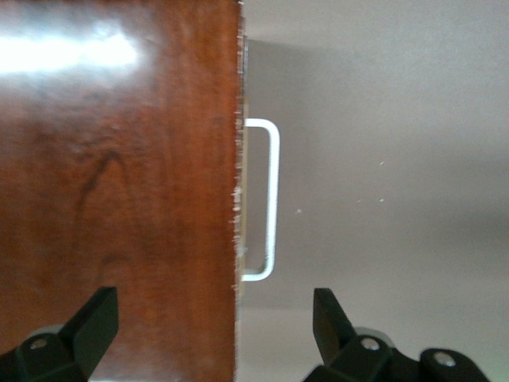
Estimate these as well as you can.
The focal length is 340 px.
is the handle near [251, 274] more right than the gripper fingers Yes.
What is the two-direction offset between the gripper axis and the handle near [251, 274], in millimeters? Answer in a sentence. The sideways and vertical offset from the gripper's axis to the handle near [251, 274] is 34 mm to the right and 118 mm down.
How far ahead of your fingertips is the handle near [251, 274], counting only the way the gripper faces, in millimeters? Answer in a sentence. The axial distance from the jaws to the handle near [251, 274] is 347 mm.
